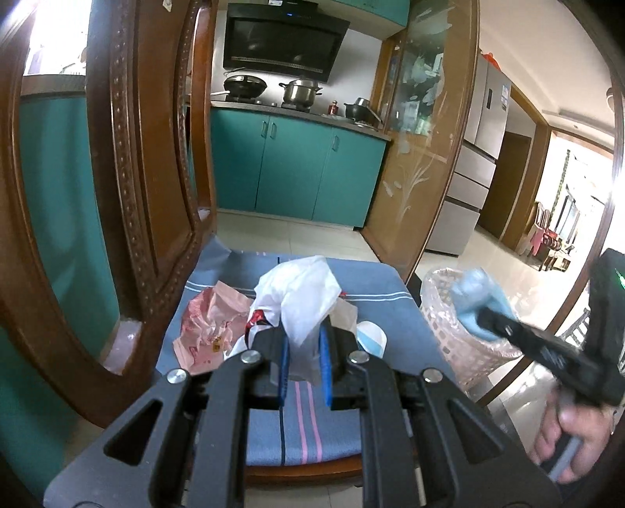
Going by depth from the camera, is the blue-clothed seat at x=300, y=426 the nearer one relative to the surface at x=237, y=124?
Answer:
yes
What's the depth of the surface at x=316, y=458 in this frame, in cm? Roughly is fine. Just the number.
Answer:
16
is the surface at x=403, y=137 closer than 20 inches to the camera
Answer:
no
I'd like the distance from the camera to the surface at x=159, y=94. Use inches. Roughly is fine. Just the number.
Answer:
7
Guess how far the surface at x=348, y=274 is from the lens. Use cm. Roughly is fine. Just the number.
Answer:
47
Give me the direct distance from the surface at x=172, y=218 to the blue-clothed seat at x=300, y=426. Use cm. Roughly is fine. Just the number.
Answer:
27
